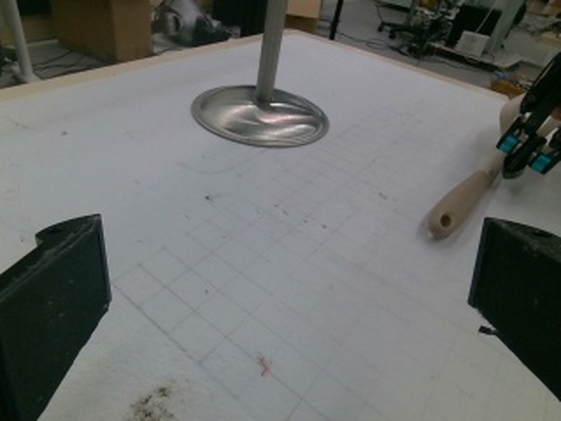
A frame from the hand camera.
the spot at pixel (x=430, y=330) compared to the spatula seen at (x=461, y=199), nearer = spot at pixel (x=430, y=330)
the spot at pixel (x=412, y=320) depth (from camera) (cm) = 23.0
depth at the spot at pixel (x=477, y=190) (cm) = 33.7
the spot at pixel (x=53, y=381)/the spot at pixel (x=121, y=337) closer to camera = spot at pixel (x=53, y=381)
distance camera to the spot at pixel (x=414, y=385) (cm) = 19.7
depth at the spot at pixel (x=132, y=204) (cm) = 26.6
the spatula seen at (x=461, y=199)–the spot at pixel (x=121, y=337) distance (cm) = 26.6
est. distance the spot at pixel (x=430, y=330) to the spot at pixel (x=477, y=190) (cm) = 16.2
